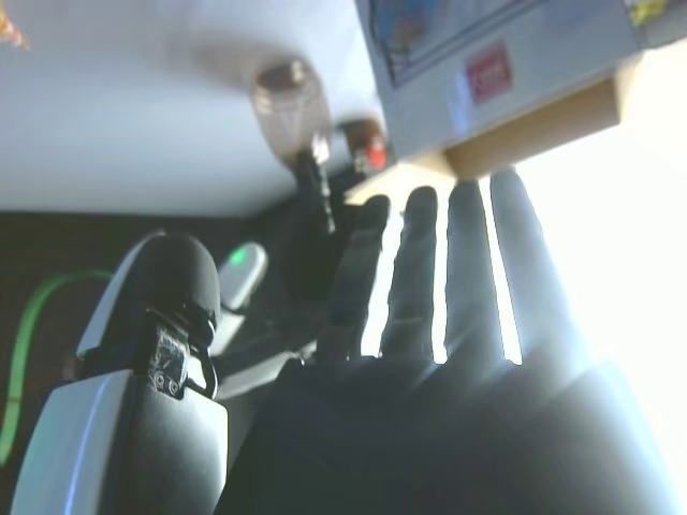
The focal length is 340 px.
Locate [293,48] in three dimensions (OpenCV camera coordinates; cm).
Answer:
(-6.7, -20.0, 31.2)

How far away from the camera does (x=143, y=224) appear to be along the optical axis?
0.622 metres

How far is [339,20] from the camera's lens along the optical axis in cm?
29.5

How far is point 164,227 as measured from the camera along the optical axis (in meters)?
0.653

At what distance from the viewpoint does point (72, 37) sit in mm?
227

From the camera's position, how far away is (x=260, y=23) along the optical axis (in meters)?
0.271

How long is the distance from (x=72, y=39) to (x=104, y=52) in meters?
0.022

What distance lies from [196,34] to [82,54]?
0.086 metres

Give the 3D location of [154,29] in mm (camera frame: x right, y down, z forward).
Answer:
(-159, -174, 244)

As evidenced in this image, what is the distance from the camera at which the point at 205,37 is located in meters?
0.268

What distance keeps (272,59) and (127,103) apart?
0.478ft

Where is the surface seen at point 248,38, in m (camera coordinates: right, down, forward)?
(-0.100, -0.191, 0.282)

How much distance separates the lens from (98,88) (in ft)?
0.925

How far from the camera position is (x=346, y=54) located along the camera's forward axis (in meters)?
0.343

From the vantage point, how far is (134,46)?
254mm
